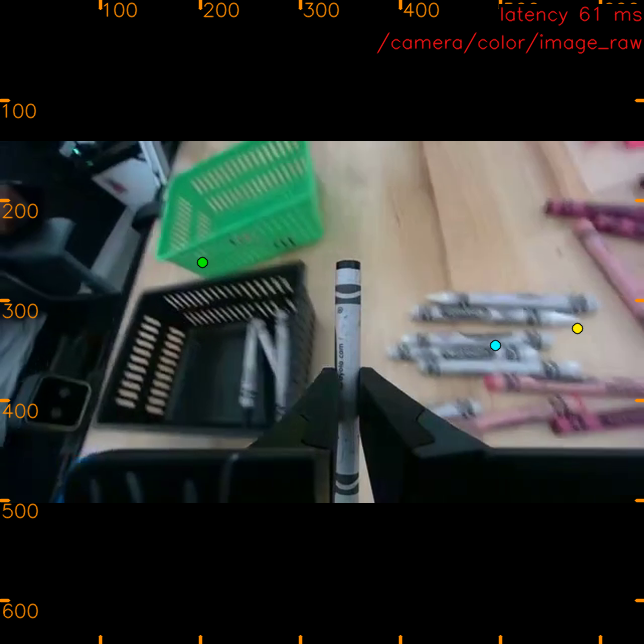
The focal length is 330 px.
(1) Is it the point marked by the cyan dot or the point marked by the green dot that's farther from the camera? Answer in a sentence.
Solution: When the point marked by the cyan dot and the point marked by the green dot are compared by camera distance, the farther is the point marked by the green dot.
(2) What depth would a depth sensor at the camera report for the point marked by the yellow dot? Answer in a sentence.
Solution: The distance from the camera to the point marked by the yellow dot is 7.1 inches.
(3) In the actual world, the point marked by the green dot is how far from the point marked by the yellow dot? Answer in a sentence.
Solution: distance from the point marked by the green dot to the point marked by the yellow dot is roughly 10.8 inches
